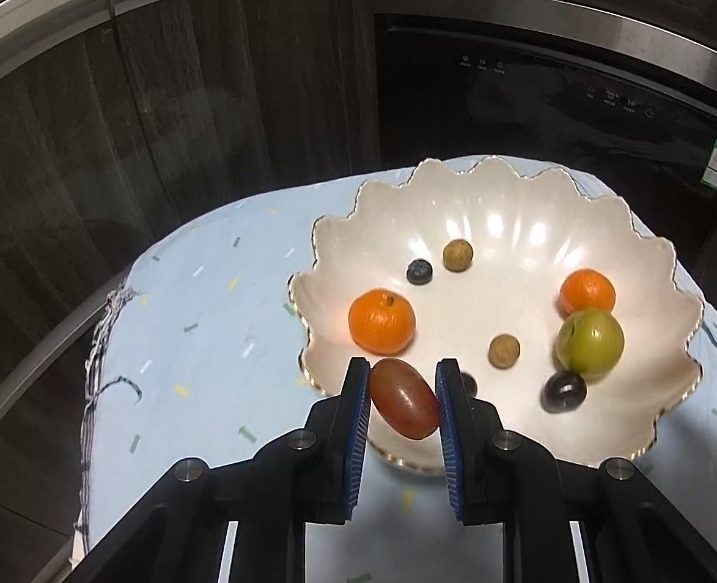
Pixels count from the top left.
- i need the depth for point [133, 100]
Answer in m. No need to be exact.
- 0.35 metres
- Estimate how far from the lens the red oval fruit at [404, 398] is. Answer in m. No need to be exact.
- 0.11 metres
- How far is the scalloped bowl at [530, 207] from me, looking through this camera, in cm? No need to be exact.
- 31 centimetres
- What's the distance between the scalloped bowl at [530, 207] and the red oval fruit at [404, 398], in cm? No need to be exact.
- 27 centimetres
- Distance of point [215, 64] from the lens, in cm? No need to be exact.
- 41 centimetres
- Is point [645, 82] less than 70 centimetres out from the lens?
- yes
